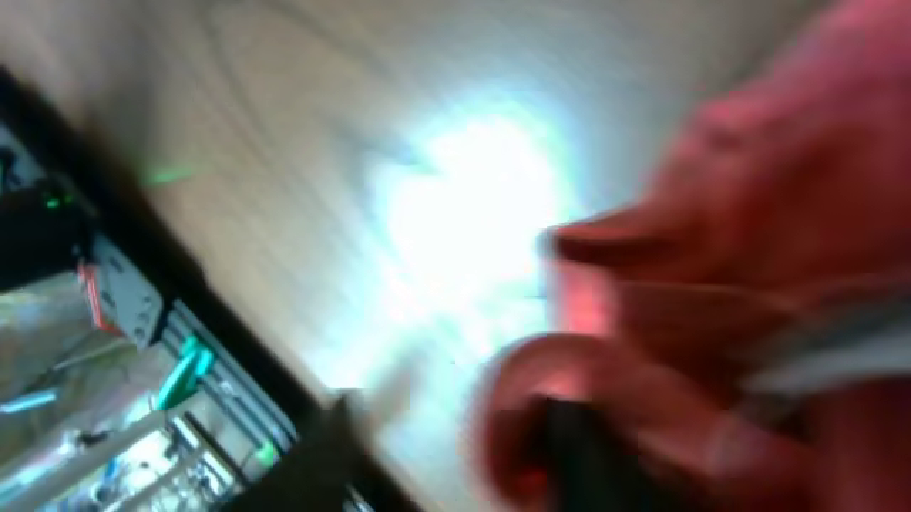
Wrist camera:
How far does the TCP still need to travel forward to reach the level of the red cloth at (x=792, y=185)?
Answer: 4.0 cm.
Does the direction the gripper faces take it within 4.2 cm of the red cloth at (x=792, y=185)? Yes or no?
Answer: no
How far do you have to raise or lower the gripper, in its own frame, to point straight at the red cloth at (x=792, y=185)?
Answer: 3.9 cm up.
